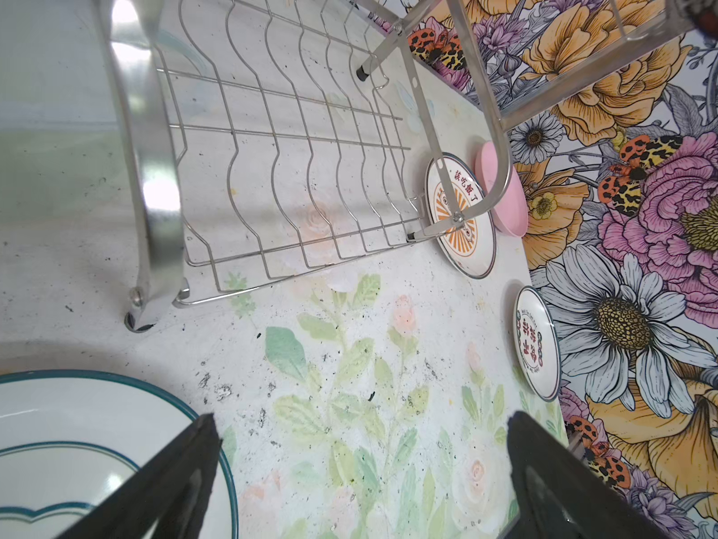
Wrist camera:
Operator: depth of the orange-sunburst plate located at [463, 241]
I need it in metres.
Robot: I'd say 0.500 m.
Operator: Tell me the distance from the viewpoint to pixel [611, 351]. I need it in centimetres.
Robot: Maybe 63.4 cm.
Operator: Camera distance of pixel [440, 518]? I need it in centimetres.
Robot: That's 34.3 cm.
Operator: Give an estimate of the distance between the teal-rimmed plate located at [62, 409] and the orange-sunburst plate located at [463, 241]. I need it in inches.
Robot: Close to 19.1 in.
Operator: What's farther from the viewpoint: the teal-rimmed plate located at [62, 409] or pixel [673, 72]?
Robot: It would be pixel [673, 72].
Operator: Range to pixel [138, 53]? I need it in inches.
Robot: Depth: 3.6 in.
